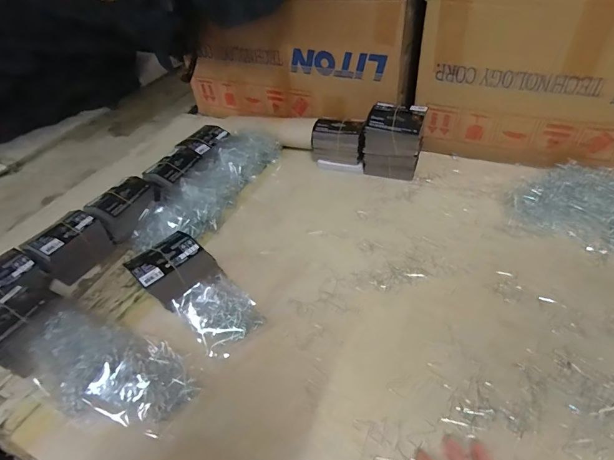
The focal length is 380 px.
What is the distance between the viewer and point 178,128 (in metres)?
1.00

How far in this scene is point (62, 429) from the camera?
17.69 inches

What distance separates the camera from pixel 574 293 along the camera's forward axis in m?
0.54

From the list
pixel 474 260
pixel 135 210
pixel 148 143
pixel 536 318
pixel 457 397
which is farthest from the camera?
pixel 148 143

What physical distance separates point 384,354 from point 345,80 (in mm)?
587

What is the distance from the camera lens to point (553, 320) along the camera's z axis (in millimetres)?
513

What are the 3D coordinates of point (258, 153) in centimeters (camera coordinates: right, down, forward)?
(-10.2, -15.9, 79.1)

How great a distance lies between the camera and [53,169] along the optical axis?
2.988ft

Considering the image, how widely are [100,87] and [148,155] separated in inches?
20.48

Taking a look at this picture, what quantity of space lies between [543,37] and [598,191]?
0.892 feet

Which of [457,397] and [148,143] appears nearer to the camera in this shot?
[457,397]

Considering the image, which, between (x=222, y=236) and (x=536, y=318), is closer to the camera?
(x=536, y=318)

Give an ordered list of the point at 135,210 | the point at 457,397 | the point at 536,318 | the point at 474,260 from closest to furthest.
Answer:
the point at 457,397 → the point at 536,318 → the point at 474,260 → the point at 135,210

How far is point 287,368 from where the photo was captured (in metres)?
0.49

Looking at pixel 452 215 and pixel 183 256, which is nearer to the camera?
pixel 183 256

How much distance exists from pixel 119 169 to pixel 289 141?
408 millimetres

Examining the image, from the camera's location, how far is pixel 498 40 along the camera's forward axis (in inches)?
25.72

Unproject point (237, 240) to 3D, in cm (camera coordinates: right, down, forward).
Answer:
(-12.1, 1.9, 66.3)

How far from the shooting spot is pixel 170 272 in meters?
0.54

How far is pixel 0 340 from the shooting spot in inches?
18.49

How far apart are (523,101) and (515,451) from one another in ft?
1.92

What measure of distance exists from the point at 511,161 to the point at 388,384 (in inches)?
22.13

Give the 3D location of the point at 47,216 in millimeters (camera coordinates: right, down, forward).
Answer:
(-535, -28, 784)
